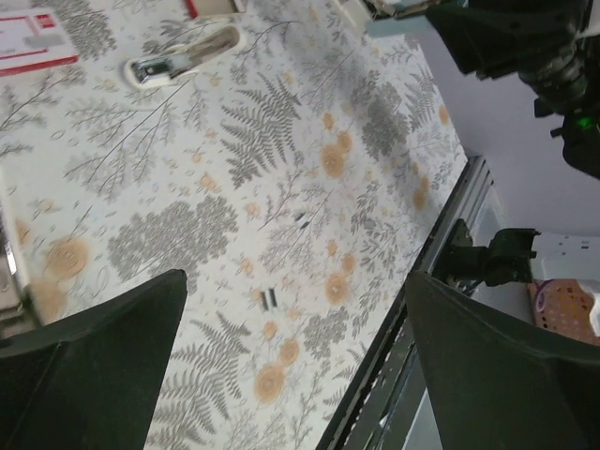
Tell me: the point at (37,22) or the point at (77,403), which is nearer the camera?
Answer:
The point at (77,403).
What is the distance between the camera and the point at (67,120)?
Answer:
0.290 metres.
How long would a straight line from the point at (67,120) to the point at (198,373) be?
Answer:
0.249 metres.
